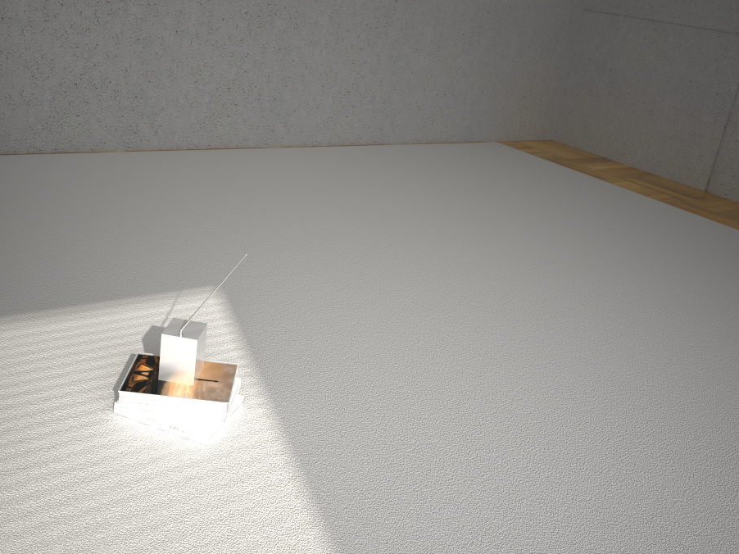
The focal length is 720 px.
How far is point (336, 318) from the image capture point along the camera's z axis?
2491 mm

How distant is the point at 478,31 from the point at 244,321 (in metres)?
3.61

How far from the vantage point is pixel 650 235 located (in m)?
3.97

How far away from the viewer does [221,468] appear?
67.3 inches

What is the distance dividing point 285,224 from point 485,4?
280 centimetres

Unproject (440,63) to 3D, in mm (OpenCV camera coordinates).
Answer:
(506, -1520, 5069)

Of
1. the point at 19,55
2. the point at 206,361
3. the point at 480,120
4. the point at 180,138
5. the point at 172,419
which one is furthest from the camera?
the point at 480,120

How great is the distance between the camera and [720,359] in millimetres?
2668

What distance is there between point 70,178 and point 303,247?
1.25 meters

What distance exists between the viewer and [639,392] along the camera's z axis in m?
2.35

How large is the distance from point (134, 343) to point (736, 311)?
2459 mm

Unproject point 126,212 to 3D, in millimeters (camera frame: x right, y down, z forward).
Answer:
(-1049, -277, 3092)

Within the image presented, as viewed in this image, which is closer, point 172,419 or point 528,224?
point 172,419

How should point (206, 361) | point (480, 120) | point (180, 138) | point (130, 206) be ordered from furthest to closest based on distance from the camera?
point (480, 120) > point (180, 138) > point (130, 206) > point (206, 361)

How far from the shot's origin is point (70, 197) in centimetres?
316

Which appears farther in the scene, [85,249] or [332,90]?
[332,90]

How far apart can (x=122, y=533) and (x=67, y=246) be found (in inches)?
58.9

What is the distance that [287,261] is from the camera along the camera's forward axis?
2.88 meters

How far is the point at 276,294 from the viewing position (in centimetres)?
259

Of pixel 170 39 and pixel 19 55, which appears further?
pixel 170 39

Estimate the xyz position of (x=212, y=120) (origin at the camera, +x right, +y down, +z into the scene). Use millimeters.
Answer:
(-925, -919, 4189)

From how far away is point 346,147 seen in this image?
4810mm

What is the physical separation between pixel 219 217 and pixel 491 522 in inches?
77.3
